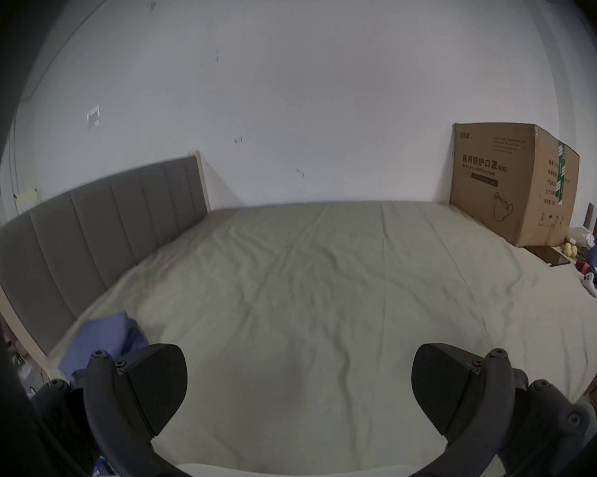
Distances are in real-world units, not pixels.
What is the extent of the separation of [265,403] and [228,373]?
81 millimetres

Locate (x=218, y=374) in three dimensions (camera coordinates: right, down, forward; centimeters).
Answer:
(-12.7, 21.5, 26.3)

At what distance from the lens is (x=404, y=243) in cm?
61.3

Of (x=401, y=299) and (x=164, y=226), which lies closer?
(x=401, y=299)

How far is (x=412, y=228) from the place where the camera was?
28.02 inches

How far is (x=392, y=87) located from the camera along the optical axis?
832 millimetres

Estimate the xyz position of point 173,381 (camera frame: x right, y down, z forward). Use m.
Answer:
(-0.054, 0.061, 0.064)

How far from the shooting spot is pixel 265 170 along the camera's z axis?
3.655 ft

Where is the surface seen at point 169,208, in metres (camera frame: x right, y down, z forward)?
(-0.593, -0.140, 0.821)

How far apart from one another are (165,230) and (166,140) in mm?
708

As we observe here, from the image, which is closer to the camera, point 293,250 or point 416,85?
point 293,250

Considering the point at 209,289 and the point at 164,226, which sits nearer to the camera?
the point at 209,289

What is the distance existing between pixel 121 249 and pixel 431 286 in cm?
95.1

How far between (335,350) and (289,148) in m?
1.01

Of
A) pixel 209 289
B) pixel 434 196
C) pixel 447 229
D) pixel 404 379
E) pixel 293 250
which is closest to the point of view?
pixel 404 379

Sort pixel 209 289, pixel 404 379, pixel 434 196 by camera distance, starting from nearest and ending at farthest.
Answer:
pixel 404 379, pixel 209 289, pixel 434 196

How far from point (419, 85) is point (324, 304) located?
1.22 m

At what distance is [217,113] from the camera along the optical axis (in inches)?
38.72

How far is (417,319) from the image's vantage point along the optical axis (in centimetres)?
33.1

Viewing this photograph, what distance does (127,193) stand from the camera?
0.58 m

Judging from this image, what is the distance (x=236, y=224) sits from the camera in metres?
0.90

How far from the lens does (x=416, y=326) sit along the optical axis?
12.47 inches

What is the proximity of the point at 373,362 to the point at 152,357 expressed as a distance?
0.31 meters
